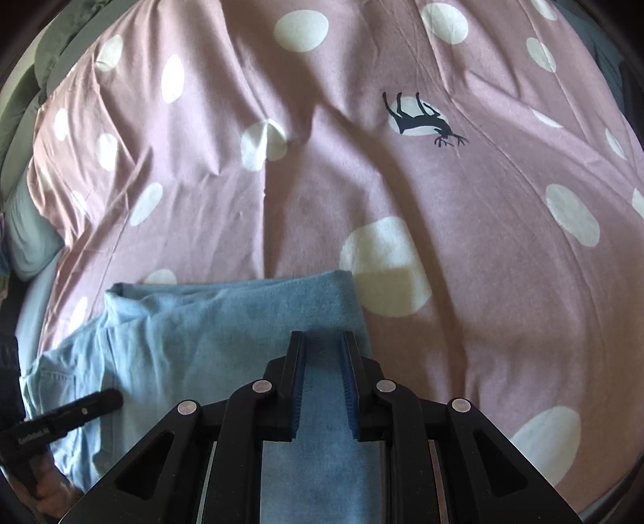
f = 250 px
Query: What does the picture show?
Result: A black two-jawed gripper is over a folded blue cloth lying on pink bedding with pale spots.
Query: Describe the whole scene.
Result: Pink bedding with pale spots and a small dark deer print fills most of the view. A folded light blue cloth lies on it at the lower left, with a black gripper's two jaws reaching over it. Part of a hand shows in the bottom left corner, and greenish-grey fabric is visible at the upper left.
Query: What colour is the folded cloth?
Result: Light blue
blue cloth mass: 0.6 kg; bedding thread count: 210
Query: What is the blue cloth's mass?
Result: The blue cloth's mass is 0.6 kg.
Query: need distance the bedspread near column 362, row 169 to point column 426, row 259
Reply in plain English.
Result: The real-world distance between the bedspread near column 362, row 169 and point column 426, row 259 is approximately 9.3 centimeters.
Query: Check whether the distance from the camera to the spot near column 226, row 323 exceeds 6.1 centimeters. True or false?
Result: True.
